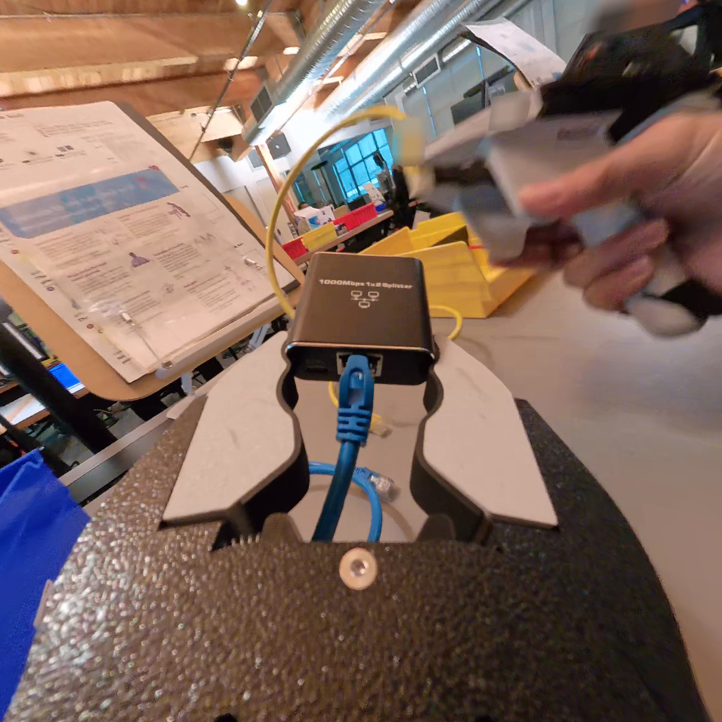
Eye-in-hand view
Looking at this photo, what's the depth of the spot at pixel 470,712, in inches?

roughly 1.4in

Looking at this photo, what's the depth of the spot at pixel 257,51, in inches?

roughly 158.2in

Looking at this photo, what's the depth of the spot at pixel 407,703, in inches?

roughly 1.5in

